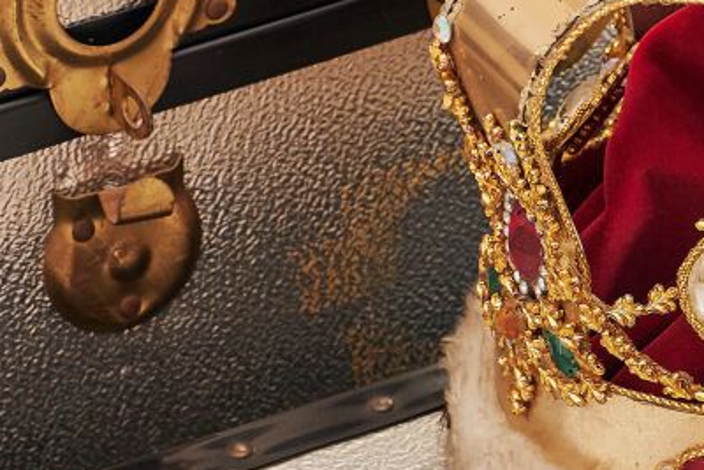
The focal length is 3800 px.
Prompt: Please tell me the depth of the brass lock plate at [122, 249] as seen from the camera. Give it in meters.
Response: roughly 1.3 m

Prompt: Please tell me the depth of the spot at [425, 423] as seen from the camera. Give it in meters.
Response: roughly 1.3 m

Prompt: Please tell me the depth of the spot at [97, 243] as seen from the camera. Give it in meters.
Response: roughly 1.3 m

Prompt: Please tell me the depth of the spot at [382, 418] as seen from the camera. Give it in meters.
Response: roughly 1.3 m

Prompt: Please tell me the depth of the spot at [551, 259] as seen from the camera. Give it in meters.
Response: roughly 1.1 m

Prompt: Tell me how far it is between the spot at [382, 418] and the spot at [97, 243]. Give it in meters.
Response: roughly 0.1 m

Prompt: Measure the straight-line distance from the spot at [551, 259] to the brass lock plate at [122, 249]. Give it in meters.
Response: roughly 0.2 m

